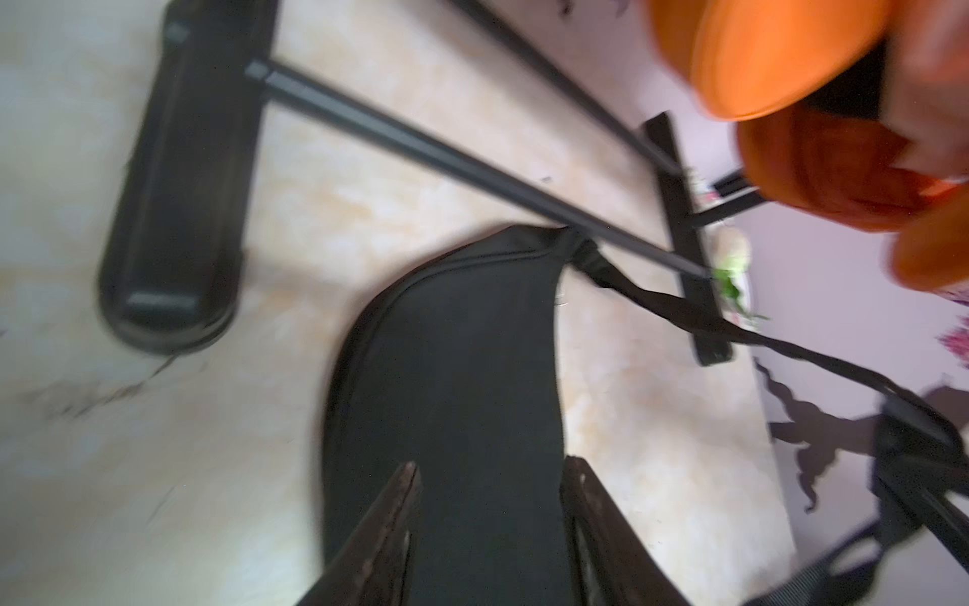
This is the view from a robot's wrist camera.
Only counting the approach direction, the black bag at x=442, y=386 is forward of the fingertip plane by 8.7 cm.
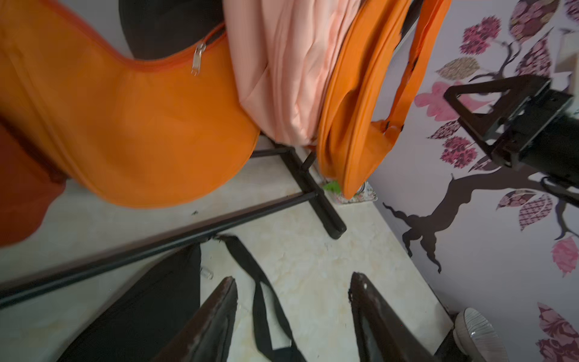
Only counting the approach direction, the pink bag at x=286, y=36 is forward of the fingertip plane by 11.4 cm.
